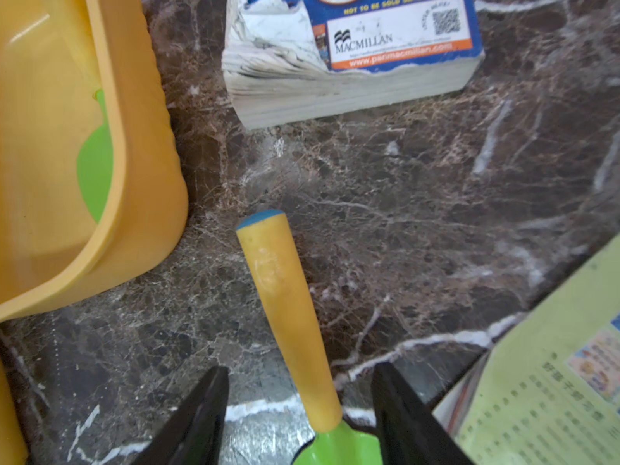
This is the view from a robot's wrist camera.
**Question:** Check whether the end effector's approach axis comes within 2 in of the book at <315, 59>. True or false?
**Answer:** false

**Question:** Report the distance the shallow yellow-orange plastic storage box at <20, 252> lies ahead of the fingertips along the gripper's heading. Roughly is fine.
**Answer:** about 4 in

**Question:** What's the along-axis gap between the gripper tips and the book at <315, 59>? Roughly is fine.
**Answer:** about 3 in

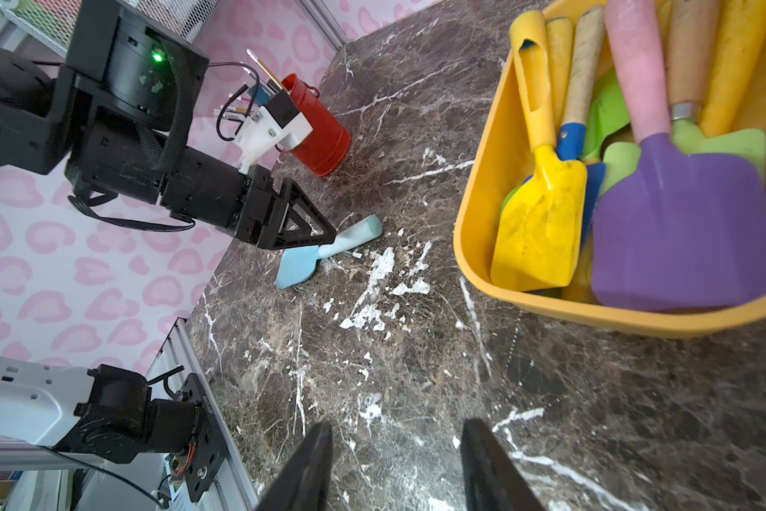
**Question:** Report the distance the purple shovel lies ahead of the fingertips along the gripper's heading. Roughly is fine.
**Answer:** about 3 in

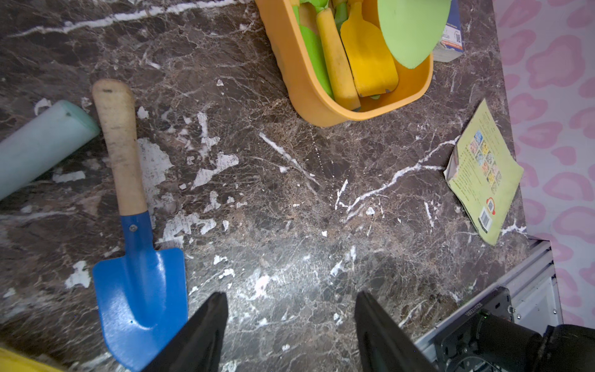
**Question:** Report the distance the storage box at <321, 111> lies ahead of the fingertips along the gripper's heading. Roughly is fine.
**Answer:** about 5 in

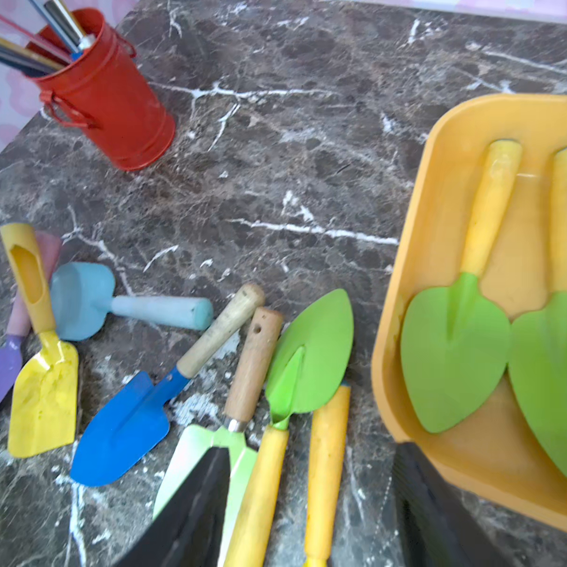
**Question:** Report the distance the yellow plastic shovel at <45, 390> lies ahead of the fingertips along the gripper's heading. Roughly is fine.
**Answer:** about 6 in

